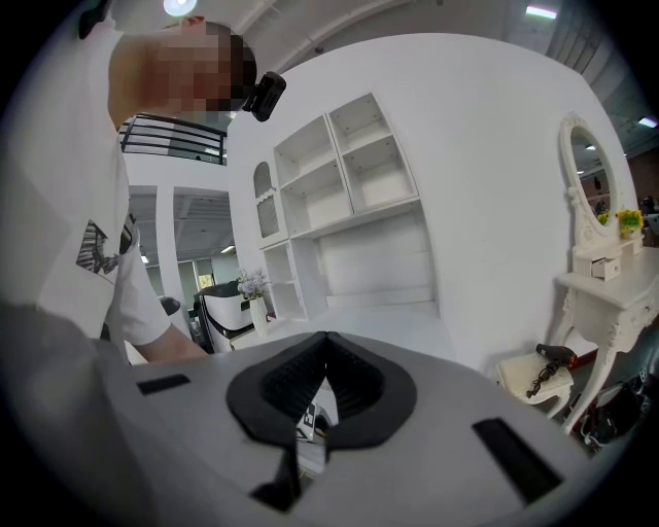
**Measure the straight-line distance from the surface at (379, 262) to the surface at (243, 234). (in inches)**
62.2in.

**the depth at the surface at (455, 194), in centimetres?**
50.2cm.

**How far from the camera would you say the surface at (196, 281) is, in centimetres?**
525.9cm.

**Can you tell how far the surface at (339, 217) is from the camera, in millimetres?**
976mm.

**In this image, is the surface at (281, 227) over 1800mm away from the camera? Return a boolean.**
False

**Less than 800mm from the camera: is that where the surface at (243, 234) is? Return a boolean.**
False

